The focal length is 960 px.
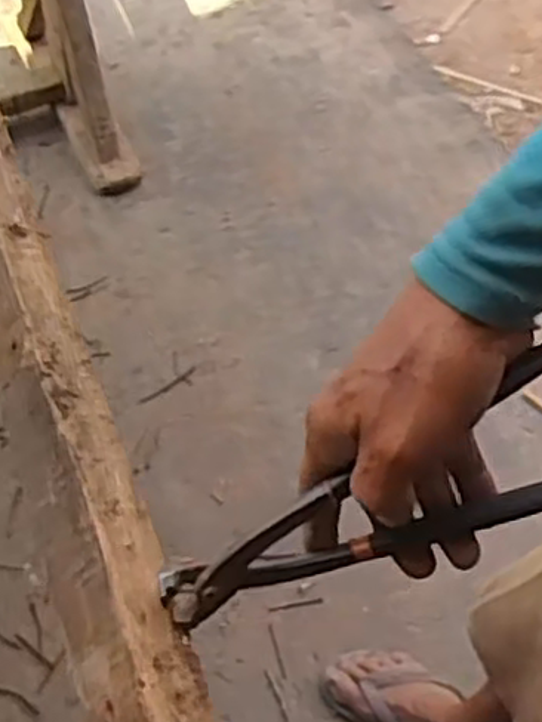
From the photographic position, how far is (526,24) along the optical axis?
206.8 centimetres

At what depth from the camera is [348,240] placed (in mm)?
1684

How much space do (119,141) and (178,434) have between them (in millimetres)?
613

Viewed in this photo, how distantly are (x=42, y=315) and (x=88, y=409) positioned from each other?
72 mm

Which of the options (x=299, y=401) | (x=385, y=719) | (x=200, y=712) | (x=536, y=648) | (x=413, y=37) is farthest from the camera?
(x=413, y=37)

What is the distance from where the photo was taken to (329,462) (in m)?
0.439

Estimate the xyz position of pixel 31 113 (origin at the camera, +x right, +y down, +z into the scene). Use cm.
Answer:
(-45.2, -46.8, 179.7)

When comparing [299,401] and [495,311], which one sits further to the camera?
[299,401]

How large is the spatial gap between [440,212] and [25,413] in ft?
4.248

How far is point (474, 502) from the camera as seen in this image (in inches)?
18.64

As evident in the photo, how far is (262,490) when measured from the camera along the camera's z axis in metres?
1.380

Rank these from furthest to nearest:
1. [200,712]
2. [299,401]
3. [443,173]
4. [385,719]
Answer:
[443,173] > [299,401] > [385,719] > [200,712]

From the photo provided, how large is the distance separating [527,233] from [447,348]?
0.053m

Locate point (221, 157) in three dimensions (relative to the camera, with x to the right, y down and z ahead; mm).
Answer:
(-92, -371, 1771)

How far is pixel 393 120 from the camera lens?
6.070 feet

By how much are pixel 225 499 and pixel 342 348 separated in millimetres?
326

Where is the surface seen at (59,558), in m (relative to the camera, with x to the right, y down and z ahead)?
(-0.114, 0.107, 0.508)

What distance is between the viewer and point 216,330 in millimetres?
1549

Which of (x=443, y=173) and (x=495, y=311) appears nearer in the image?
(x=495, y=311)

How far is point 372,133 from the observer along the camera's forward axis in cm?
183.1

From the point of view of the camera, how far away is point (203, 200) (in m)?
1.723

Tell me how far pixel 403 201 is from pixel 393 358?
4.586 feet

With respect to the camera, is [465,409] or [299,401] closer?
[465,409]
